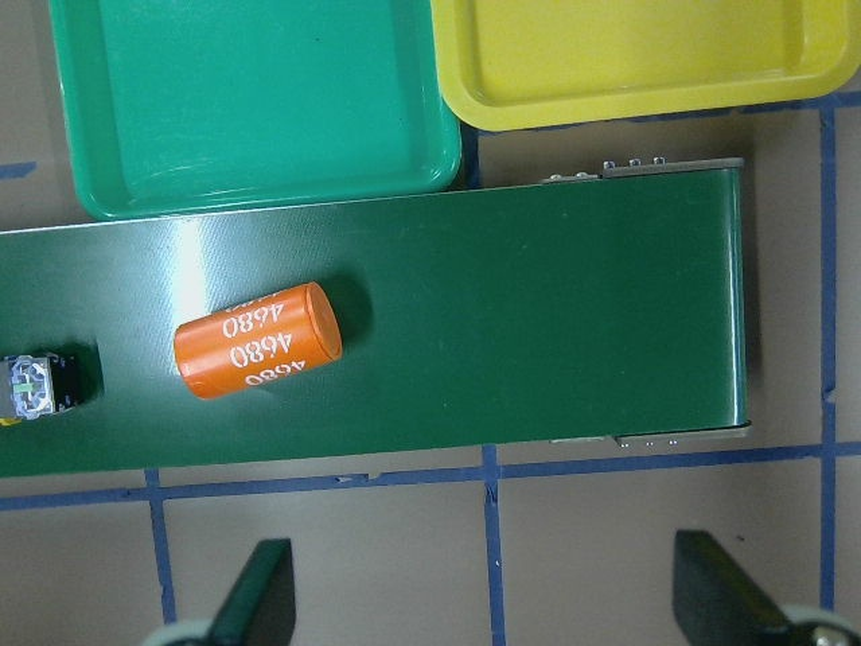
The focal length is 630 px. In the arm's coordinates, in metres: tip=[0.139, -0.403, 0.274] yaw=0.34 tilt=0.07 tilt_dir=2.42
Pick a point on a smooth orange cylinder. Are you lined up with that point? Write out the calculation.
Smooth orange cylinder: at (279, 335)
Where the gripper would land: (466, 402)
Gap right in the picture ≈ -0.100 m
Gap up in the picture ≈ 0.044 m
Picture right, in the arm's axes = (cos(yaw), sin(yaw)) = (cos(0.34), sin(0.34)) = (0.943, 0.333)
Picture up, in the arm's axes = (-sin(yaw), cos(yaw)) = (-0.333, 0.943)
Move = gap right × picture right + gap up × picture up = -0.100 × (0.943, 0.333) + 0.044 × (-0.333, 0.943) = (-0.109, 0.008) m
Target = tip + move = (0.139, -0.403) + (-0.109, 0.008) = (0.030, -0.395) m
Length of the move = √((-0.109)² + 0.008²) = 0.109 m
Lined up (within 0.02 m)? 0.109 ≥ 0.02, so no
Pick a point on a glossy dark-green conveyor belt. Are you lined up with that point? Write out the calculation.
Glossy dark-green conveyor belt: at (545, 310)
Where the gripper would land: (466, 402)
Gap right in the picture ≈ 0.047 m
Gap up in the picture ≈ 0.053 m
Picture right, in the arm's axes = (cos(yaw), sin(yaw)) = (cos(0.34), sin(0.34)) = (0.943, 0.333)
Picture up, in the arm's axes = (-sin(yaw), cos(yaw)) = (-0.333, 0.943)
Move = gap right × picture right + gap up × picture up = 0.047 × (0.943, 0.333) + 0.053 × (-0.333, 0.943) = (0.027, 0.066) m
Target = tip + move = (0.139, -0.403) + (0.027, 0.066) = (0.166, -0.337) m
Length of the move = √(0.027² + 0.066²) = 0.071 m
Lined up (within 0.02 m)? 0.071 ≥ 0.02, so no
